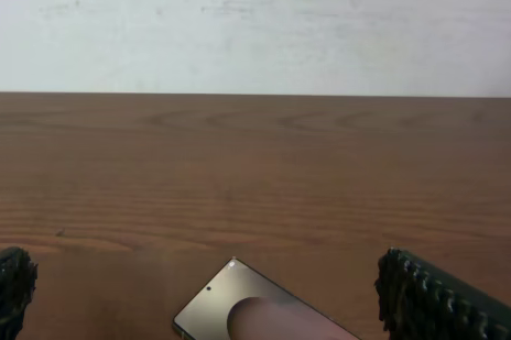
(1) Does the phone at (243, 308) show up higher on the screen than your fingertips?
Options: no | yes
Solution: no
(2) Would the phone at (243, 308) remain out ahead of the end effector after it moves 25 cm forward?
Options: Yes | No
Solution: No
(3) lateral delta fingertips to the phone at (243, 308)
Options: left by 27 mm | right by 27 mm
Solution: right by 27 mm
